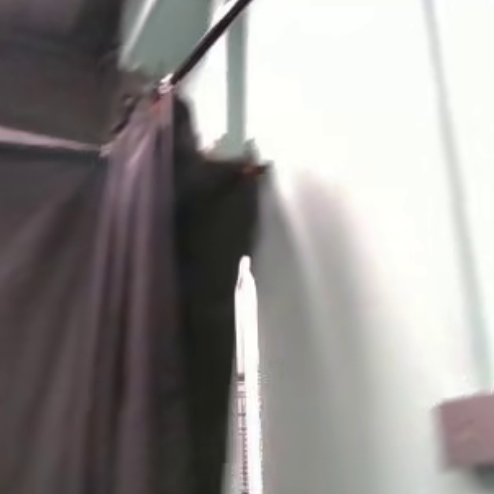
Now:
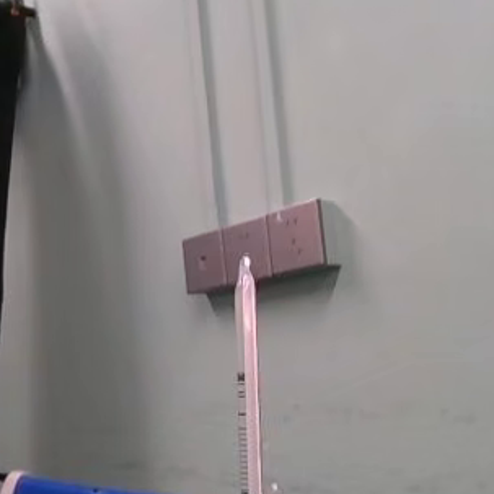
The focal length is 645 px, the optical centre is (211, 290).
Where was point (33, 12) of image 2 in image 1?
[264, 168]
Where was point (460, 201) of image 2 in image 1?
out of view
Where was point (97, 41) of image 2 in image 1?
[331, 191]
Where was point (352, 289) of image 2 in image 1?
out of view
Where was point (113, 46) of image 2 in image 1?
[349, 194]
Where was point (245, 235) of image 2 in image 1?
out of view
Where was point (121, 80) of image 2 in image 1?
[358, 228]
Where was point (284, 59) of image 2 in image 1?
out of view
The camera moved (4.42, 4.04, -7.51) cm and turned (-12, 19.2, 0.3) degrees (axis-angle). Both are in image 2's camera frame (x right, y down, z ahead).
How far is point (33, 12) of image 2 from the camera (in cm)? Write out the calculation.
Same point in image 1: (264, 168)
Lens distortion: small
Without the rotation = (264, 168) rotated by (12, -19.2, -0.3) degrees = (38, 13)
Disparity in x = 38 − 33 = 5 px, too small to triangulate
Estimated depth ≈ 142.5 cm
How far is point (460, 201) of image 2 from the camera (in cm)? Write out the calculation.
Same point in image 1: out of view, so can't triangulate
Estimated depth ≈ 72.1 cm
